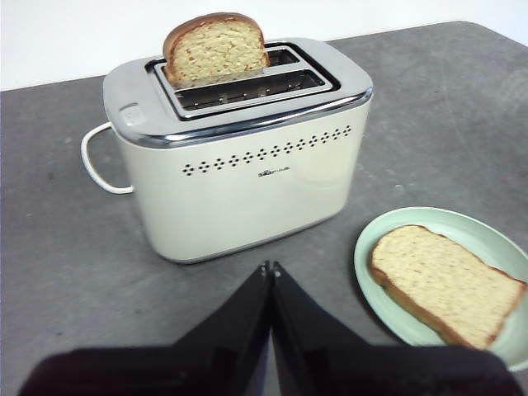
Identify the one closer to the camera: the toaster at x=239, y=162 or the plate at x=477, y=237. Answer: The toaster
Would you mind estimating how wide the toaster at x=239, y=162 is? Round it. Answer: Around 18 cm
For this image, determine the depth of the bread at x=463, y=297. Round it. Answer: Around 39 cm
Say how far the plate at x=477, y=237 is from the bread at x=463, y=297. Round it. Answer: Around 10 cm
